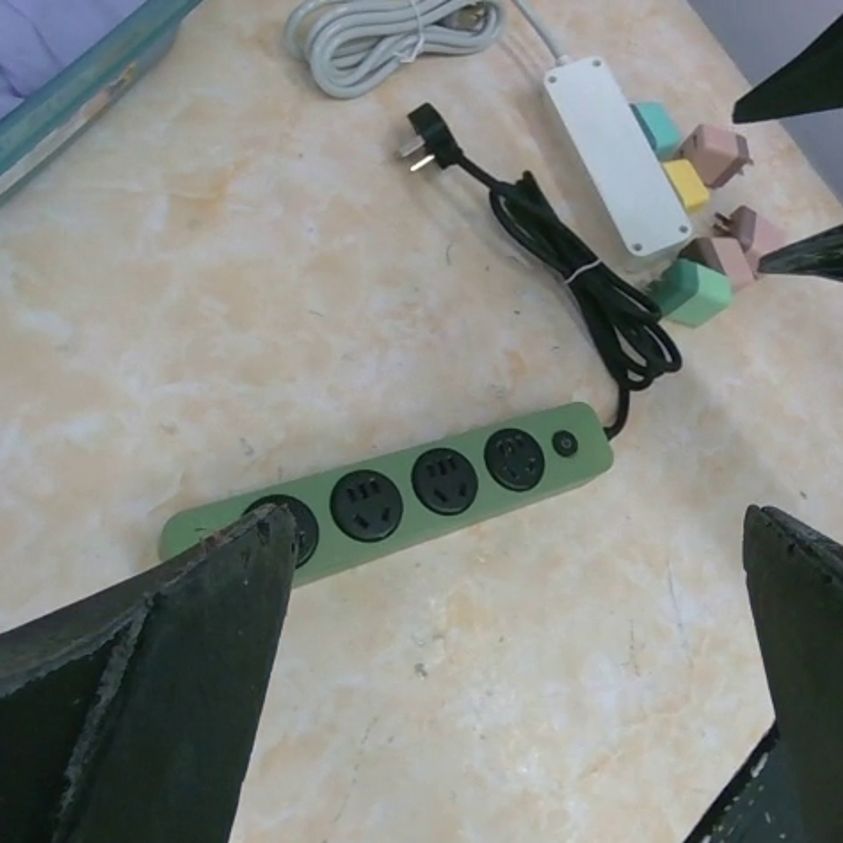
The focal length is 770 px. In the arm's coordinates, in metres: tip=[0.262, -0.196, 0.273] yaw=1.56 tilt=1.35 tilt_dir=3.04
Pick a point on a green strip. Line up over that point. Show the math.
Green strip: at (393, 504)
Spot straight below the gripper: (303, 693)
Gap right in the picture ≈ 0.028 m
Gap up in the picture ≈ 0.088 m
Picture right, in the arm's axes = (cos(yaw), sin(yaw)) = (cos(1.56), sin(1.56)) = (0.011, 1.000)
Picture up, in the arm's axes = (-sin(yaw), cos(yaw)) = (-1.000, 0.011)
Move = gap right * picture right + gap up * picture up = 0.028 * (0.011, 1.000) + 0.088 * (-1.000, 0.011) = (-0.088, 0.029) m
New position = tip + move = (0.262, -0.196) + (-0.088, 0.029) = (0.174, -0.167) m
Distance to move = sqrt((-0.088)^2 + 0.029^2) = 0.093 m
Lined up already (within 0.02 m)? 0.093 >= 0.02, so no
